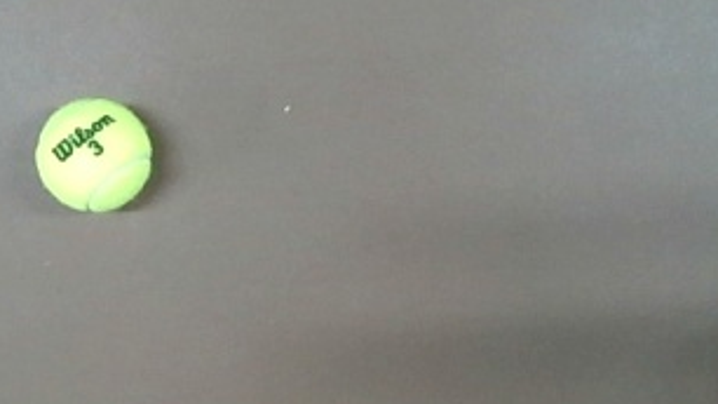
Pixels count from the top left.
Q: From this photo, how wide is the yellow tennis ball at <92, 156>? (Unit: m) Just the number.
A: 0.067
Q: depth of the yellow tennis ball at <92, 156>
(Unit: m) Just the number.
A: 0.526
